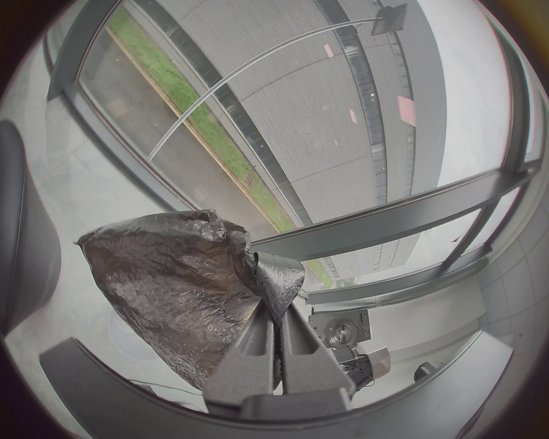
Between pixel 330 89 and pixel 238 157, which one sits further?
pixel 238 157

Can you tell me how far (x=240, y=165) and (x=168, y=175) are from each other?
370mm

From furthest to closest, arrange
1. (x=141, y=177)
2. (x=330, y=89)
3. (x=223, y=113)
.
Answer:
(x=141, y=177) > (x=223, y=113) > (x=330, y=89)

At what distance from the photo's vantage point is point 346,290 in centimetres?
176.5

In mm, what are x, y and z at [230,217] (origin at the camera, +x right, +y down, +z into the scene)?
(-249, -15, 814)

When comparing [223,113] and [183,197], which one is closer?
[223,113]

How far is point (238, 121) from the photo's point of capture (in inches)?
16.88

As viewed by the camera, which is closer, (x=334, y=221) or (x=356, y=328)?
(x=334, y=221)

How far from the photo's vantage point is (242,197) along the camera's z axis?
2.276ft

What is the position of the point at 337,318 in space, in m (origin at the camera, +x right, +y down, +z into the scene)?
(0.862, 1.340, 1.702)

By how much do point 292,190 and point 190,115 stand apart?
1.630 ft

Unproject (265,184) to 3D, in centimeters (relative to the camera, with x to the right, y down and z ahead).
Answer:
(-3.7, -15.3, 62.9)

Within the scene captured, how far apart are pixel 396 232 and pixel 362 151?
1.280ft

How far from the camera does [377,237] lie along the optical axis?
1.949 ft

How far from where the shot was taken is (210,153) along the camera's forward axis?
0.523 metres

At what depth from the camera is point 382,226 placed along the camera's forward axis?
0.606 m

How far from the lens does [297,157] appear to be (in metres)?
0.525

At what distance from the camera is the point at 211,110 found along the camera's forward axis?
396 millimetres

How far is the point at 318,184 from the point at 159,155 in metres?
0.708

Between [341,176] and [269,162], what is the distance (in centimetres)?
30.0

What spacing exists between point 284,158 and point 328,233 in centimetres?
43.7

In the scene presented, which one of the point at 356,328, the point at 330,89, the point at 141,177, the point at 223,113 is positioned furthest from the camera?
the point at 356,328

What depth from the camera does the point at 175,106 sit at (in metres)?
0.371
